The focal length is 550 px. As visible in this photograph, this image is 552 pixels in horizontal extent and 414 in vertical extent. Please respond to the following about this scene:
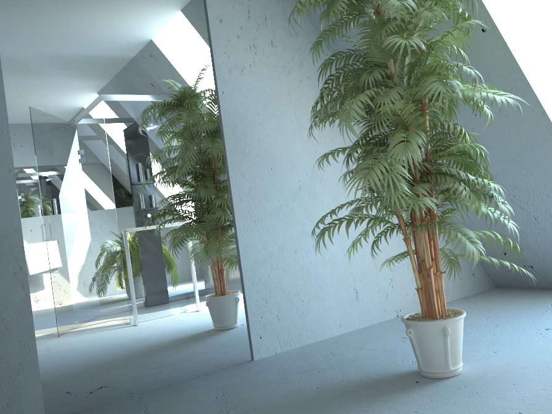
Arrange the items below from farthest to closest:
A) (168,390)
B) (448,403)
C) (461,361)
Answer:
1. (168,390)
2. (461,361)
3. (448,403)

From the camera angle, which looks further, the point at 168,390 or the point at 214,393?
the point at 168,390

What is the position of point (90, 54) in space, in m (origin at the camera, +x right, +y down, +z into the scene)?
(-0.94, -0.77, 2.81)

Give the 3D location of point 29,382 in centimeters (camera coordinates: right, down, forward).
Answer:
(-111, 79, 252)

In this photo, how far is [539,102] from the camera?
9.61 feet

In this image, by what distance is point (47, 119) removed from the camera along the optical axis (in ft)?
8.76

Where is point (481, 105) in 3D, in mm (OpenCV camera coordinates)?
(840, -413, 2221)

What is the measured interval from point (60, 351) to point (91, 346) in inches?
5.5

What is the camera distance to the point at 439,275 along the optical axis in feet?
7.91

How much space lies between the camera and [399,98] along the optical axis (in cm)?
238

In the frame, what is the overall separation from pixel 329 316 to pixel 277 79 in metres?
1.51

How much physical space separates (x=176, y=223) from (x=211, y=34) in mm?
1108

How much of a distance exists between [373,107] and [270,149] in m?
1.11

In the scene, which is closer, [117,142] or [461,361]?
[461,361]

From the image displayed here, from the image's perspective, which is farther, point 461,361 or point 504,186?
point 504,186

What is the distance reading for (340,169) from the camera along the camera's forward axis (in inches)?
141

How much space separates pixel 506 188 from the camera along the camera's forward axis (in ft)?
11.5

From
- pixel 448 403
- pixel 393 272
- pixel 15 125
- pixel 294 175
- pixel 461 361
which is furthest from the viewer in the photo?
pixel 393 272

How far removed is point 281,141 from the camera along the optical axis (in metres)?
3.36

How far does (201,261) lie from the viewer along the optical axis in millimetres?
3030

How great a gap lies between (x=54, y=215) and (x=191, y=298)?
0.82 m

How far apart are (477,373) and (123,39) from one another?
2.38 m

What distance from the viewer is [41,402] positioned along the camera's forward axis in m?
2.54
